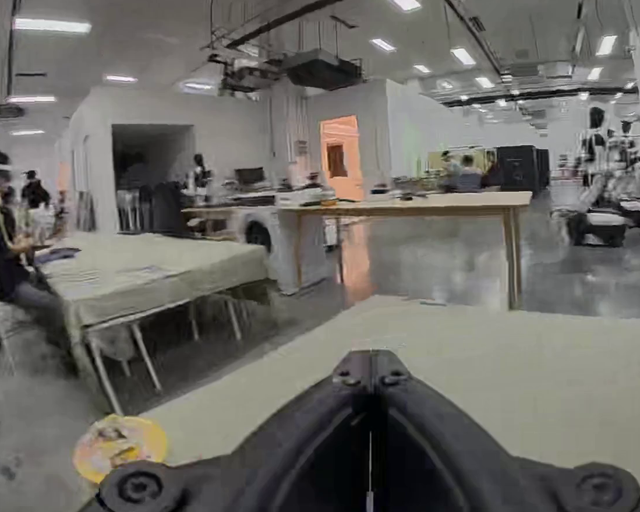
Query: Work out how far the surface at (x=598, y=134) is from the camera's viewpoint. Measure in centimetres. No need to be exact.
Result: Approximately 242 cm.
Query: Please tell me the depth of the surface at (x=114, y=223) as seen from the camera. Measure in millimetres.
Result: Roughly 5788 mm from the viewpoint.
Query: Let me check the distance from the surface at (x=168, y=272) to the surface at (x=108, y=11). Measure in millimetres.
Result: Straight line: 7377 mm.
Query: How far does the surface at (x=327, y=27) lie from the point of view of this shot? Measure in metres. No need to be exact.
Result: About 7.28 m.
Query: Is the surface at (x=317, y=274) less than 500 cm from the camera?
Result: Yes
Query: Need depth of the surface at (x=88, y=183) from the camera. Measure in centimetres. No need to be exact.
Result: Around 537 cm.
